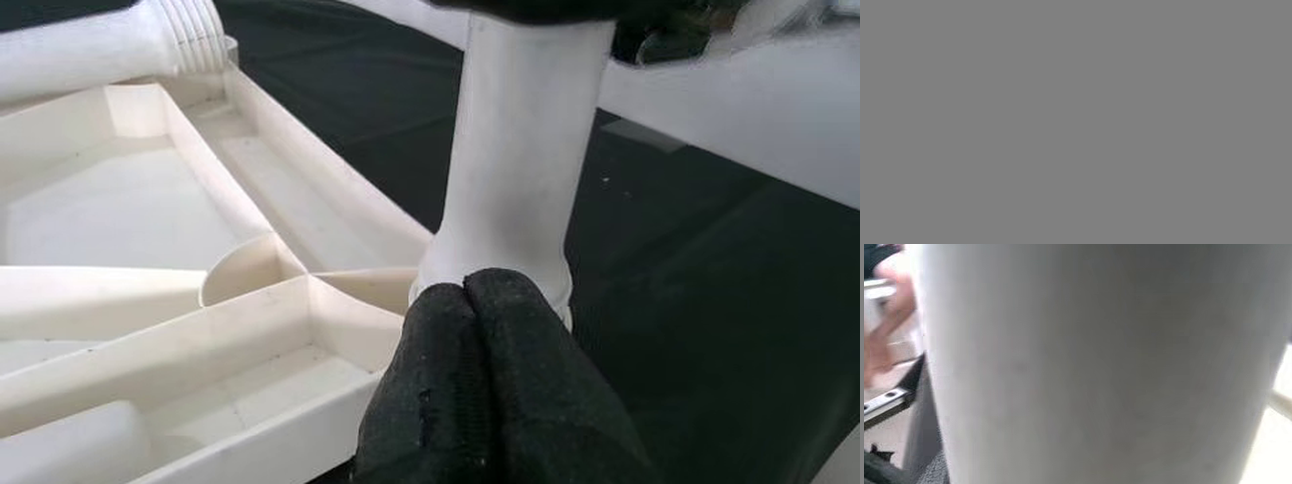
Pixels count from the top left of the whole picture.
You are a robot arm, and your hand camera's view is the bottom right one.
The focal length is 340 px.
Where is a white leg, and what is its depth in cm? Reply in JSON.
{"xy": [1096, 376], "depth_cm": 4.6}
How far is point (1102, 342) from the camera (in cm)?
4.4
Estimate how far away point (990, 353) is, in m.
0.047
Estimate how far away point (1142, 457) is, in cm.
5.0
